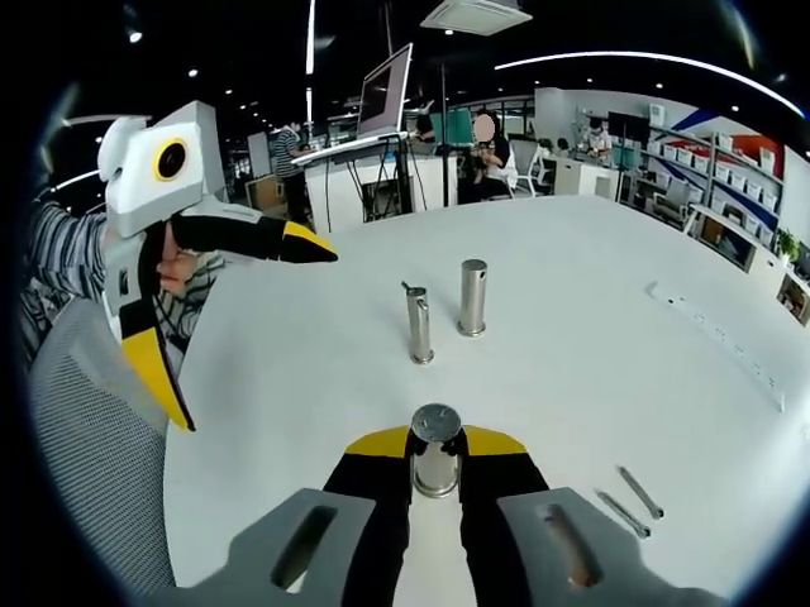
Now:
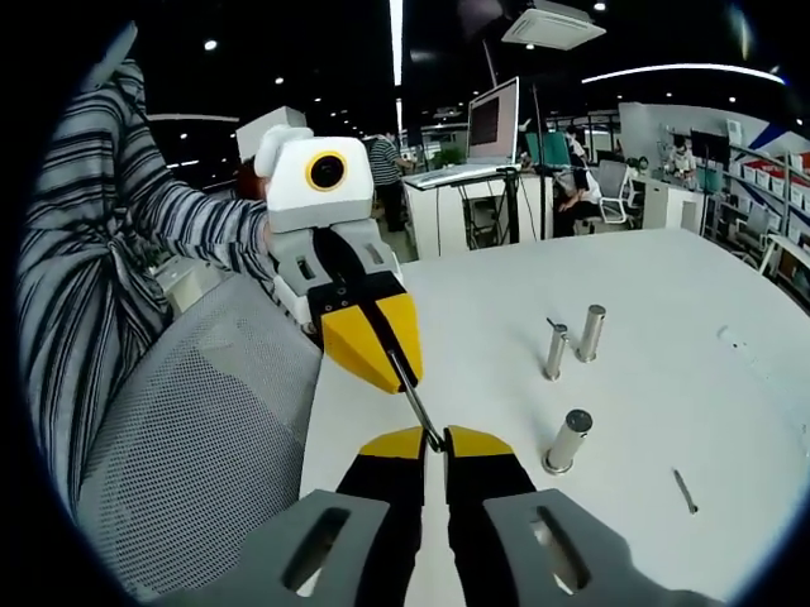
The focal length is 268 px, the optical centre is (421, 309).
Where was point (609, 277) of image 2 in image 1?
[506, 239]
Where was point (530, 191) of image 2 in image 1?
[430, 170]
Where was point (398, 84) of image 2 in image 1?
[309, 72]
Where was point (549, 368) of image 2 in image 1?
[417, 348]
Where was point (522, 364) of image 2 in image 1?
[383, 346]
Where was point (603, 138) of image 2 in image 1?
[515, 122]
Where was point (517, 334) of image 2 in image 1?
[381, 310]
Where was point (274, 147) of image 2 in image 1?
moved
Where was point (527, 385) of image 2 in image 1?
[388, 372]
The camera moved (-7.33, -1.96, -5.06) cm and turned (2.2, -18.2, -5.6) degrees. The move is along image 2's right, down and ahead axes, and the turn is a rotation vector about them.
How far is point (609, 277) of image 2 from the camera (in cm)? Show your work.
In image 1: (506, 239)
Lens distortion: too large to triangulate
Depth: about 39.4 cm
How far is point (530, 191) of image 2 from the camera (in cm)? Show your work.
In image 1: (430, 170)
Lens distortion: too large to triangulate
Depth: about 178.8 cm
